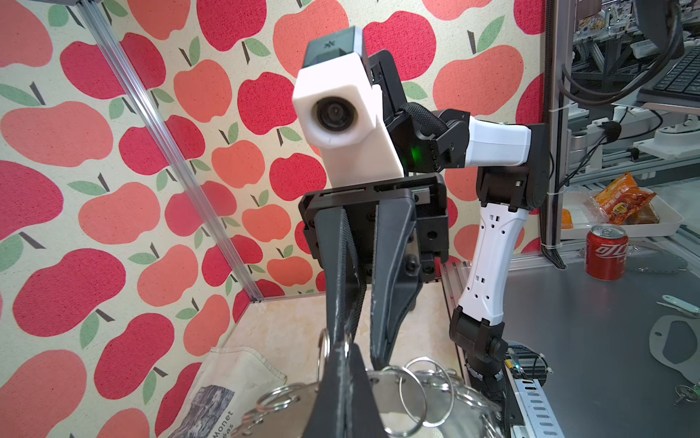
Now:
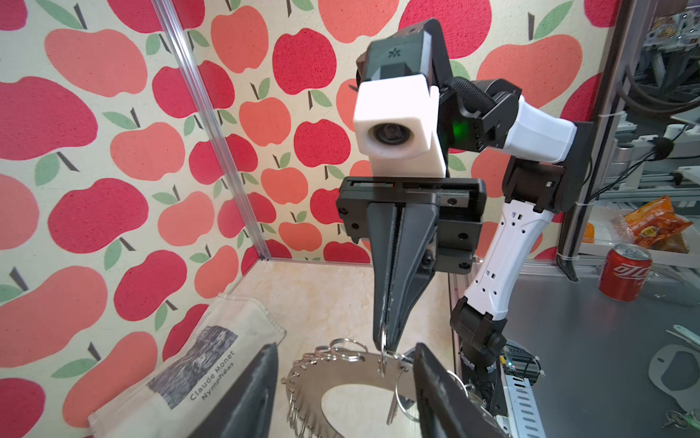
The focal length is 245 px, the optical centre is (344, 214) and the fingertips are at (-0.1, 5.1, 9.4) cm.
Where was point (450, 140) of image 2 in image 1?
[410, 164]
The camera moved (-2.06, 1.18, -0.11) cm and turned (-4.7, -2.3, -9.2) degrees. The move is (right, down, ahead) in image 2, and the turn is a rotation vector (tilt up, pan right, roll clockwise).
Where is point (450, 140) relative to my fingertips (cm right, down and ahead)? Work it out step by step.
Match in image 1: (410, 164)
Lens distortion: small
With the camera's turn undone = (410, 164) rotated by (4.7, 2.3, 9.2) degrees = (431, 154)
Parallax in x = 431 - 450 = -19 px
Pixels from centre = 431 - 344 = 87 px
Depth = (focal length · move right - pixels from centre · move ahead) / parallax = (245 · (-2.06) - 87 · (-0.11)) / (-19) = (-504.7 - (-9.57)) / (-19) = -495.13 / (-19) = 26.1 cm
Right of the camera ≈ 11.3 cm
Down from the camera ≈ -7.4 cm
From the fingertips = (right, down, depth) - fingertips = (11.3, -7.4, 26.1) - (-0.1, 5.1, 9.4) = (11.4, -12.5, 16.7) cm
Would closing now pinch that exact spot? no
